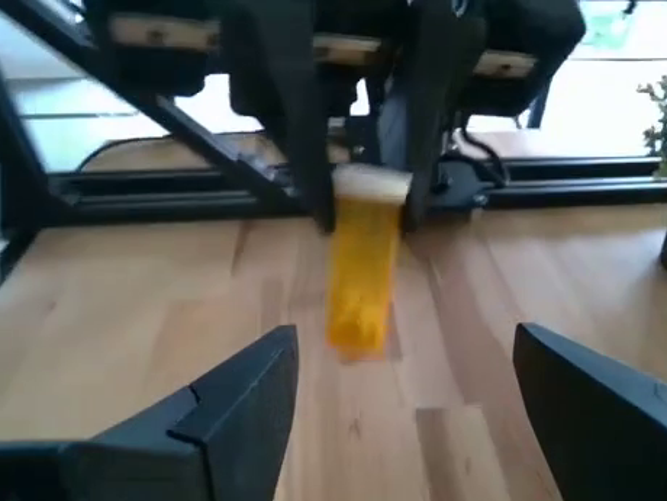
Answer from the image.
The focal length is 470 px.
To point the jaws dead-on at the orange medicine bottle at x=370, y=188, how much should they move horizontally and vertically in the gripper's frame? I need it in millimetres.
10 mm to the left, 27 mm up
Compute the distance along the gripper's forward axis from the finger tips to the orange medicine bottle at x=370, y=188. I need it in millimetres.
approximately 47 mm
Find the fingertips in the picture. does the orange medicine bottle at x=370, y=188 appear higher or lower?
higher
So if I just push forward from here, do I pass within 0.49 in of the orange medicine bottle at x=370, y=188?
no
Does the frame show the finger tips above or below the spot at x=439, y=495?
above
